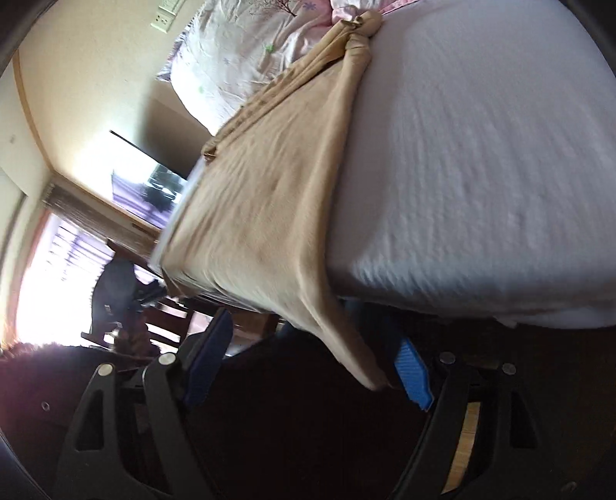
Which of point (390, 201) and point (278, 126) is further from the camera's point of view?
point (278, 126)

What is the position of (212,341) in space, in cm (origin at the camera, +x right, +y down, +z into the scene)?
(-3.9, 3.7, 9.0)

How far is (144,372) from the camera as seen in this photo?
0.06 meters

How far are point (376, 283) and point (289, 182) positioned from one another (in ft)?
0.27

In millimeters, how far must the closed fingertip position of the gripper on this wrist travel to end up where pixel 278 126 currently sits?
181

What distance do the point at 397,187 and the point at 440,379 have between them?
0.233ft

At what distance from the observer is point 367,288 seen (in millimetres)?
79

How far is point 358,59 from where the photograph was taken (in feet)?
0.43

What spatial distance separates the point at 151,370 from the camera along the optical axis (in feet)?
0.20

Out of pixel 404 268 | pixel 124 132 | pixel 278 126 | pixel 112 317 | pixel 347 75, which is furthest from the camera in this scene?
pixel 124 132

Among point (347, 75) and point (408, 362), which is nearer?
point (408, 362)

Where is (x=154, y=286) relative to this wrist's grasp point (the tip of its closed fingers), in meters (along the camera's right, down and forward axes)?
(-0.252, 0.019, 0.207)

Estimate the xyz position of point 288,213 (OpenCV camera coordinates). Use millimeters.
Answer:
(-8, -20, 116)

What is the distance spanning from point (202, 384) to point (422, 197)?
0.10 m

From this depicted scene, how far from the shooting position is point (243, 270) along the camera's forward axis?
12.9 centimetres

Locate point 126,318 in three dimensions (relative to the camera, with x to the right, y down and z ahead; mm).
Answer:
(-319, 117, 324)

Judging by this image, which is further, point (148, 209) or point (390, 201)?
point (148, 209)

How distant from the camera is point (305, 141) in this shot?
0.474 feet

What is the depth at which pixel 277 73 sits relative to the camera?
0.40 metres

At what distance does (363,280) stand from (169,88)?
1068 mm

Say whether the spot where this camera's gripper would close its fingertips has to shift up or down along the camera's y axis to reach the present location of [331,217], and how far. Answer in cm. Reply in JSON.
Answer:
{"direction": "up", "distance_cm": 5.1}

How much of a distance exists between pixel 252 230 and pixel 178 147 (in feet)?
3.55

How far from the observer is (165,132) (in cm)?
84.6

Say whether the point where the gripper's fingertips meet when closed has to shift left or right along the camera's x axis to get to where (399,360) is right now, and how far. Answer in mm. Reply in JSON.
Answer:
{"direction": "right", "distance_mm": 37}

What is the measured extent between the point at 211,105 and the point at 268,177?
1.748 feet

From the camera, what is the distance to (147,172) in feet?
5.59

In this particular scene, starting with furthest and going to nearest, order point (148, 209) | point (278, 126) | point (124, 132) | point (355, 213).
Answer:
point (148, 209), point (124, 132), point (278, 126), point (355, 213)
